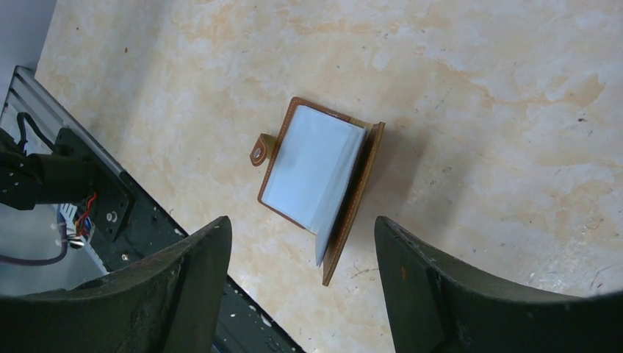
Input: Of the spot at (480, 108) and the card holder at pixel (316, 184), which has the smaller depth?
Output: The spot at (480, 108).
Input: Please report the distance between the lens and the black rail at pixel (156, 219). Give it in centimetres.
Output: 37.5 cm.
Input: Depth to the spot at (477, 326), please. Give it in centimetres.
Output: 6.1 cm.
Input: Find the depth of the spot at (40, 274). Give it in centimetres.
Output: 49.0 cm.
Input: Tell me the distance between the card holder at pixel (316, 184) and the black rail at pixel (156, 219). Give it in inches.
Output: 8.7 in.
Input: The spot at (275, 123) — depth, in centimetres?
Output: 30.1 cm.
